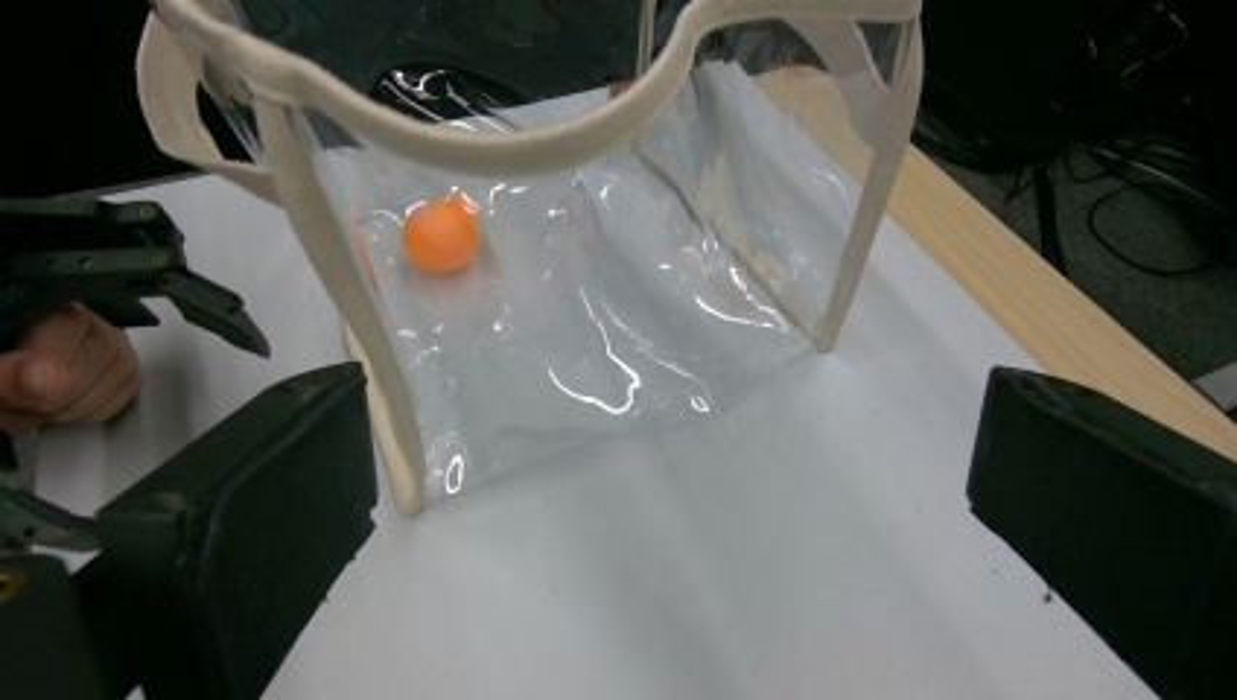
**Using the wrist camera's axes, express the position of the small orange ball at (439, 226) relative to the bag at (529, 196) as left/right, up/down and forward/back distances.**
2 inches left, 1 inch down, 2 inches back

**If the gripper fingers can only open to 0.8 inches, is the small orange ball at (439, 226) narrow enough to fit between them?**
no

